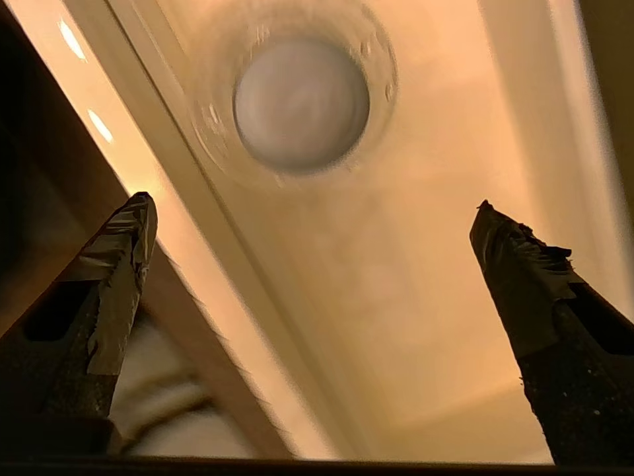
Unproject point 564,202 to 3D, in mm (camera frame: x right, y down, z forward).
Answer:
(151, -22, 275)

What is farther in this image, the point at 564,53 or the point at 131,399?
the point at 131,399

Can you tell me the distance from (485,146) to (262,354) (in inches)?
7.88

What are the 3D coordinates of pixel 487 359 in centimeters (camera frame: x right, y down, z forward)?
(13.8, 10.0, 36.0)

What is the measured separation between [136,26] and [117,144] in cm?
10.0

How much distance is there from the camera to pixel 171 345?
65.1cm

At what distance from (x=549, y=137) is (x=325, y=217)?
0.472ft

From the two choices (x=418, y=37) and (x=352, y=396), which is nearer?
(x=418, y=37)

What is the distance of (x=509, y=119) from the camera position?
0.288m

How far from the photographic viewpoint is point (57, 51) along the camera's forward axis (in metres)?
0.157

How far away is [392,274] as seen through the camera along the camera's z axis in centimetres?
32.8

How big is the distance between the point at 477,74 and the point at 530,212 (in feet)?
0.349

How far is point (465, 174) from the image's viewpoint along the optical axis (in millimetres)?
301

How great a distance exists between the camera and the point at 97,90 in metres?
0.165

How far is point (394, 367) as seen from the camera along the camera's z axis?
356 mm

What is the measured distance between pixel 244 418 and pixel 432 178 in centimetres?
57.7

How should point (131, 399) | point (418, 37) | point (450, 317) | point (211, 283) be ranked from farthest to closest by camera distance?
point (131, 399) → point (450, 317) → point (418, 37) → point (211, 283)

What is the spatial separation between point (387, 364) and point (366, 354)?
0.021 meters

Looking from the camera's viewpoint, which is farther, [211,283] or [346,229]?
[346,229]

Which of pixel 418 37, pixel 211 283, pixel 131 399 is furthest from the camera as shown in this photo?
pixel 131 399

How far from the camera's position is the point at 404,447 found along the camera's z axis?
36.2 cm

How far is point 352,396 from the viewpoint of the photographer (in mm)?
352

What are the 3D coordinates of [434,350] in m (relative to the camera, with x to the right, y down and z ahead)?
(0.095, 0.091, 0.354)
